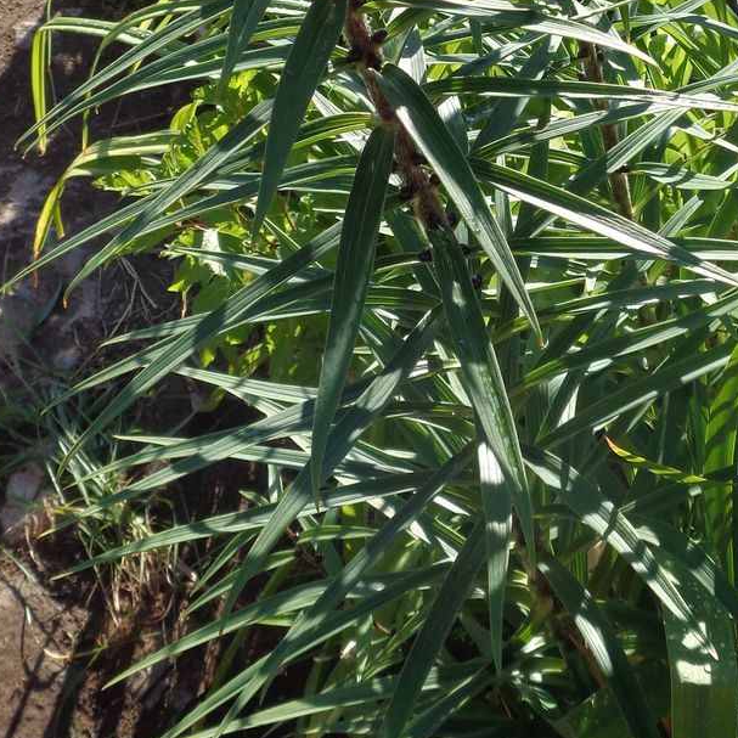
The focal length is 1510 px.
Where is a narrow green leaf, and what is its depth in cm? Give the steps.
Position in the image: (490, 422)
Opposite edges: (445, 229), (500, 664)
Size in the image = √((500 − 445)² + (664 − 229)²) = 438 px
True size ≈ 16.0 cm
Depth = focal length × true size ÷ size in the image = 1510 × 16.0 ÷ 438 = 55.2 cm
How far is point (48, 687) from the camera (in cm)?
103.1
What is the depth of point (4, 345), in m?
1.265
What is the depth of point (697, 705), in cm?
60.6
